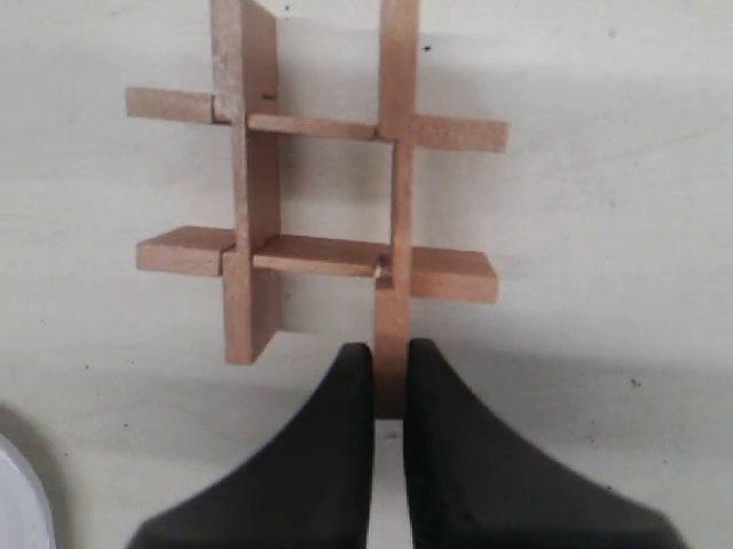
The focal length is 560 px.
Distance of the surface at (522, 375) from the lens, in cm? Answer in JSON. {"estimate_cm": 14.3}
How far is the surface at (288, 150) from where the picture was taken, in cm? Answer in JSON. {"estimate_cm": 13.7}
Determine the distance from the surface at (522, 375) to the surface at (167, 125). (Unit: cm) Answer in JSON. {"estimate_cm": 10.8}
